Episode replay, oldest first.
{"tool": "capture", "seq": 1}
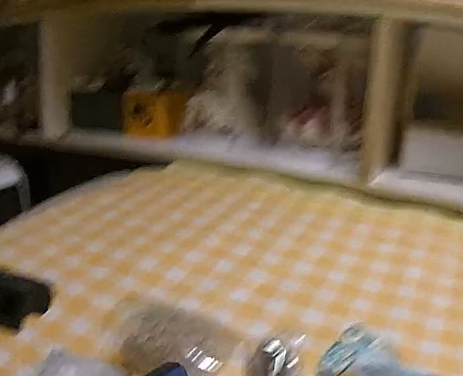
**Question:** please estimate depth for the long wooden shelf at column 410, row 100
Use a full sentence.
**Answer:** From where the picture was taken, the long wooden shelf at column 410, row 100 is about 77.6 cm away.

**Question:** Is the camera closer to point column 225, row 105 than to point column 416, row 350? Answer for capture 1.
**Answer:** no

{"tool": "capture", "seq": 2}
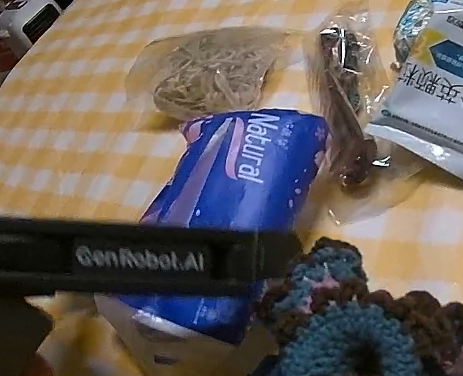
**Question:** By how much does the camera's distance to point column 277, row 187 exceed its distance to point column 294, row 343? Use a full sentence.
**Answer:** The offset in depth of point column 277, row 187 relative to point column 294, row 343 is 10.4 cm.

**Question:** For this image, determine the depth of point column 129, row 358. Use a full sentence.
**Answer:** From where the picture was taken, point column 129, row 358 is about 25.5 cm away.

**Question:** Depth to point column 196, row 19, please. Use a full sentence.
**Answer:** The distance from the camera to point column 196, row 19 is 42.2 cm.

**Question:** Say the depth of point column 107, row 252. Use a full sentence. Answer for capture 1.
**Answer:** The camera is separated from point column 107, row 252 by 57.9 cm.

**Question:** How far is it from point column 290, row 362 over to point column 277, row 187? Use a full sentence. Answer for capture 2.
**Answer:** Measured point to point, point column 290, row 362 and point column 277, row 187 are 11.6 cm apart.

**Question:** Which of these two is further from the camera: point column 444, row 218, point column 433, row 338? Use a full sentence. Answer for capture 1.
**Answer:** As for point column 444, row 218 and point column 433, row 338, the farther away is point column 444, row 218.

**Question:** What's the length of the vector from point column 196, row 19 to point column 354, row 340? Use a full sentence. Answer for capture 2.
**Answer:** Taking depth into account, point column 196, row 19 and point column 354, row 340 are 36.5 cm apart.

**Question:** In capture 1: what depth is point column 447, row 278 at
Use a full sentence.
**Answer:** The distance between the lens and point column 447, row 278 is 51.6 cm.

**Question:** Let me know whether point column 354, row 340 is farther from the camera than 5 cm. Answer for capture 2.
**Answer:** yes

